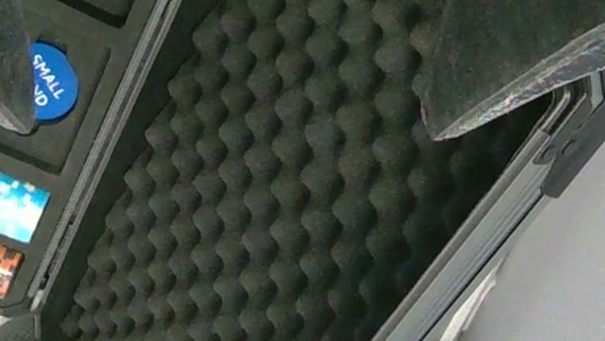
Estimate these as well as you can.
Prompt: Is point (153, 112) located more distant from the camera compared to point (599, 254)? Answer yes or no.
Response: no

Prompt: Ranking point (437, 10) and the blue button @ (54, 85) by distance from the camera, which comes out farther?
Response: the blue button @ (54, 85)

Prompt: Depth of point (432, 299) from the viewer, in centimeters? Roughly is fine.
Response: 26cm

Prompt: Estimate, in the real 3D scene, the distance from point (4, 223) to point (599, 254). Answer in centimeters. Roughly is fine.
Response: 38cm

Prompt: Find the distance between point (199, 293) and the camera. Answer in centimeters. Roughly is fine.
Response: 37cm

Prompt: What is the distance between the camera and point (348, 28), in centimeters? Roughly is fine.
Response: 32cm

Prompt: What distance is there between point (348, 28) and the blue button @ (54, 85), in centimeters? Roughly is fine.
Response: 19cm

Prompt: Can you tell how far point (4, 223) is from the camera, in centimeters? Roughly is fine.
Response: 40cm

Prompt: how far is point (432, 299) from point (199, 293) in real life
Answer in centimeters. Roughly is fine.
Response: 15cm

